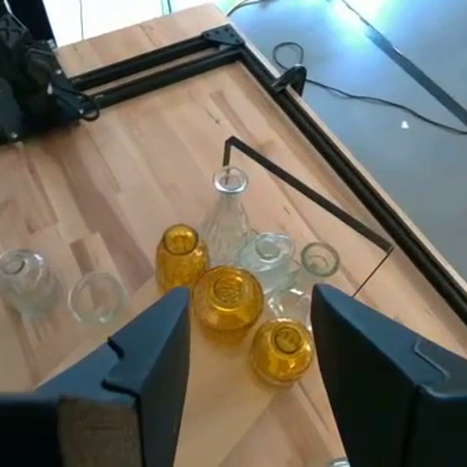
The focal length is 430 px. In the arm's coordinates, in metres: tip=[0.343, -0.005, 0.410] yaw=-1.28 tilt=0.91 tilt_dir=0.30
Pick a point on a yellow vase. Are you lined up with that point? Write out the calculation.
Yellow vase: pixel (280, 344)
Where the gripper would land, going straight down: (228, 445)
Offset right in the image ≈ 0.048 m
Offset up in the image ≈ 0.076 m
Image right, in the arm's axes = (cos(yaw), sin(yaw)) = (cos(-1.28), sin(-1.28)) = (0.287, -0.958)
Image up, in the arm's axes = (-sin(yaw), cos(yaw)) = (0.958, 0.287)
Move = offset right · image right + offset up · image up = 0.048 · (0.287, -0.958) + 0.076 · (0.958, 0.287) = (0.087, -0.024) m
Target = tip + move = (0.343, -0.005) + (0.087, -0.024) = (0.430, -0.029) m
Distance to move = √(0.087² + (-0.024)²) = 0.090 m
Lined up (within 0.02 m)? 0.090 ≥ 0.02, so no
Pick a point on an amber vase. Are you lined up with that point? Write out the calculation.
Amber vase: pixel (182, 262)
Where the gripper would land, going straight down: (228, 445)
Offset right in the image ≈ -0.045 m
Offset up in the image ≈ 0.156 m
Image right, in the arm's axes = (cos(yaw), sin(yaw)) = (cos(-1.28), sin(-1.28)) = (0.287, -0.958)
Image up, in the arm's axes = (-sin(yaw), cos(yaw)) = (0.958, 0.287)
Move = offset right · image right + offset up · image up = -0.045 · (0.287, -0.958) + 0.156 · (0.958, 0.287) = (0.137, 0.088) m
Target = tip + move = (0.343, -0.005) + (0.137, 0.088) = (0.480, 0.083) m
Distance to move = √(0.137² + 0.088²) = 0.163 m
Lined up (within 0.02 m)? 0.163 ≥ 0.02, so no
